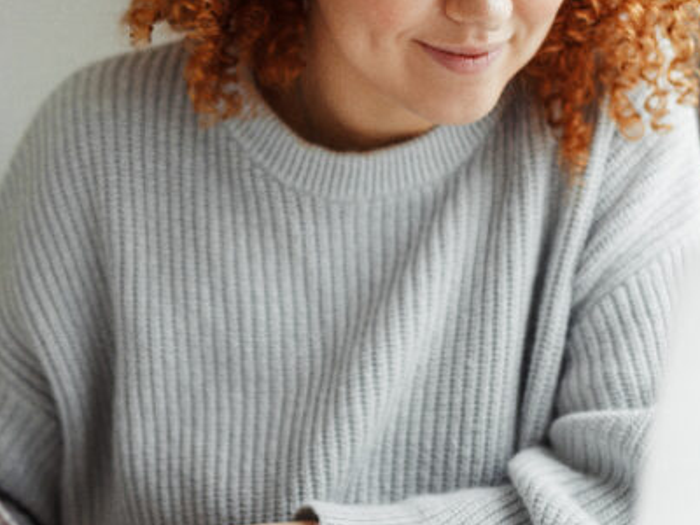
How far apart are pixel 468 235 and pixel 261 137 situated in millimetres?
160

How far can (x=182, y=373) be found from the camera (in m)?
1.22

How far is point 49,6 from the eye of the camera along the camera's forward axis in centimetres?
291

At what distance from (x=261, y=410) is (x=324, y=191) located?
6.2 inches

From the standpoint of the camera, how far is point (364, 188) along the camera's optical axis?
123 cm

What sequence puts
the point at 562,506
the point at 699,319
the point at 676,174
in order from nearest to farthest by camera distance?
the point at 699,319
the point at 562,506
the point at 676,174

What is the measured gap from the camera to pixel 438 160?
123 centimetres

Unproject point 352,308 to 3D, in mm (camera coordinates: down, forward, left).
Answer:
(32, 1228, -2)

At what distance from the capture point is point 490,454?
1.22 metres

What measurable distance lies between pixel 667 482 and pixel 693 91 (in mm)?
739

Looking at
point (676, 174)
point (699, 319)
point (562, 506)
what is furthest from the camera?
point (676, 174)

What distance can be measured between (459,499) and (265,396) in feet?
0.66

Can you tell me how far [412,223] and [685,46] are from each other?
232 millimetres

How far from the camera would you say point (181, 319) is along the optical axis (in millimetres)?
1223

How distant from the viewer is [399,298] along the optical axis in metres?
1.21

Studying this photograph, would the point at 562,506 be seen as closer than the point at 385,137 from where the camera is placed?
Yes

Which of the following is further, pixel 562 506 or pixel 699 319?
pixel 562 506

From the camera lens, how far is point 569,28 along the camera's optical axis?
122 centimetres

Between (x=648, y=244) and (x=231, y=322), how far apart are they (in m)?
0.29

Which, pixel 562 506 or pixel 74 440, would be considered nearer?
pixel 562 506

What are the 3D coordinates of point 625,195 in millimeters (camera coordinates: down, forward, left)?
(-46, 1203, -188)

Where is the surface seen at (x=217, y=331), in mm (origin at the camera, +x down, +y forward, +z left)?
(48, 1223, 92)

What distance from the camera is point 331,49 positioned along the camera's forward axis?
1243 mm
